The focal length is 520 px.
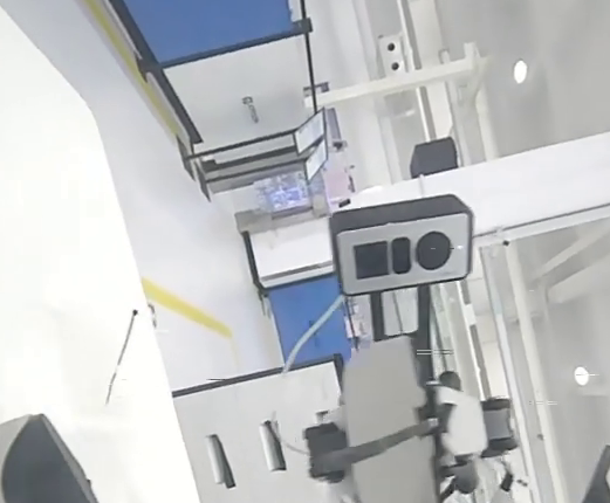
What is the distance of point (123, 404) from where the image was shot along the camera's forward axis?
530 mm

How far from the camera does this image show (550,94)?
4.186 meters

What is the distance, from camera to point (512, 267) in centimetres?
466.3

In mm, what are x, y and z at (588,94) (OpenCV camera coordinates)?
(1908, -967, 3838)

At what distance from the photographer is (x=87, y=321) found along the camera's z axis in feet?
1.687

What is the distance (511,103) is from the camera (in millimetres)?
4605

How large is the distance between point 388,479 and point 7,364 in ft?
1.017

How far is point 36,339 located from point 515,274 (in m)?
4.734

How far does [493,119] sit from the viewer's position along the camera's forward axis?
4.820 metres

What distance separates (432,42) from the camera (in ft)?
16.522

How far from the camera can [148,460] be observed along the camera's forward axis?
544 millimetres

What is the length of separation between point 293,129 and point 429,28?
1.816 meters

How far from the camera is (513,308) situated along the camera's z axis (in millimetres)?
4702

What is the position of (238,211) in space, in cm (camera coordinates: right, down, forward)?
(-51.4, -24.0, 436.8)

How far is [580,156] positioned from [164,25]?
2153mm

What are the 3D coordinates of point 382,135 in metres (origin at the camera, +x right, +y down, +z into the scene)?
(0.662, -0.869, 4.756)
